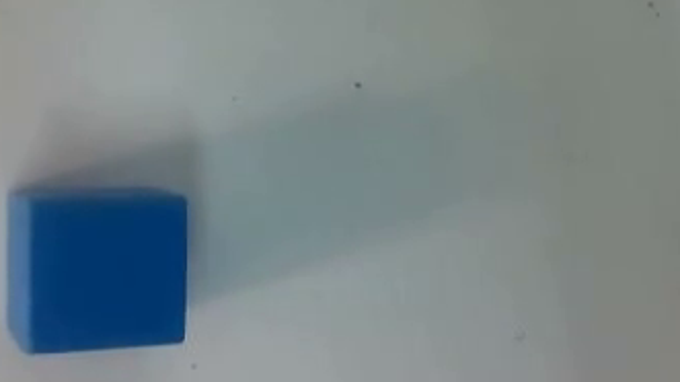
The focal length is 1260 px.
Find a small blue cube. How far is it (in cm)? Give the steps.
Pixel: (97, 255)
Edges: (9, 270), (185, 270)
Size in the image = 185 - 9 = 176 px
Actual size ≈ 3.3 cm
Depth = focal length × actual size / size in the image = 1260 × 3.3 / 176 = 23.6 cm
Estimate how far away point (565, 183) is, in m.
0.308
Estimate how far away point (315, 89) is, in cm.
28.1
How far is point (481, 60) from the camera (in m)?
0.299
